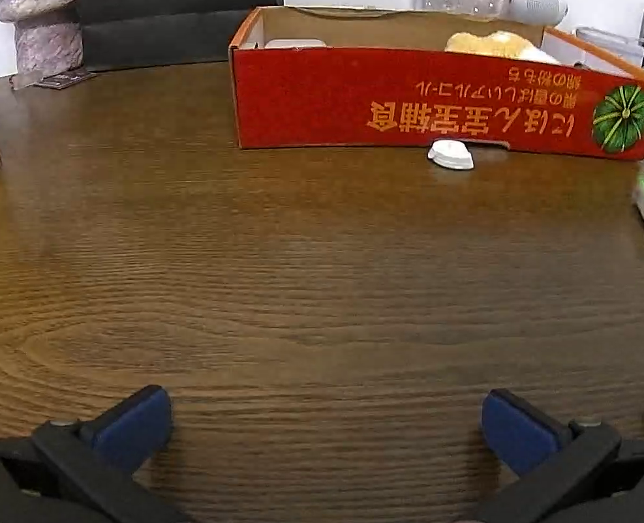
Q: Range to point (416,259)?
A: about 22.2 centimeters
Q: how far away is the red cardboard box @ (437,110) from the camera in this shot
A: about 30.3 centimeters
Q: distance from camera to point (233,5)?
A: about 50.1 centimeters
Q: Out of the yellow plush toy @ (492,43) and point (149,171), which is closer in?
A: point (149,171)
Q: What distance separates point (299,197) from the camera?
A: about 26.6 centimeters
